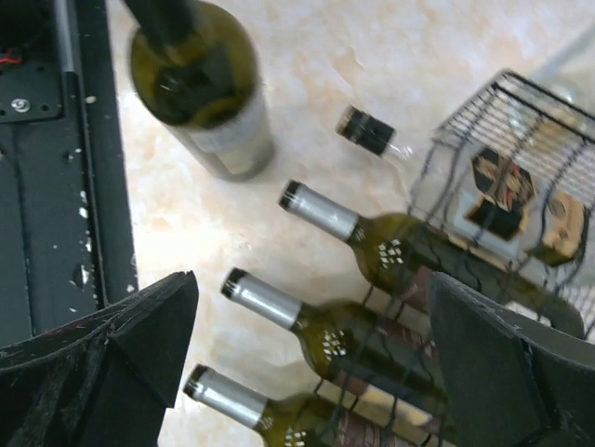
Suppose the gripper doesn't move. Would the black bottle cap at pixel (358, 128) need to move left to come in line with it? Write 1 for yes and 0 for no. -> 1
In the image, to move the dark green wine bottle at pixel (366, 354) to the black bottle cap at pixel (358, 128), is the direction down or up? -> up
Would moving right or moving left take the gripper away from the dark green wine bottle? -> left
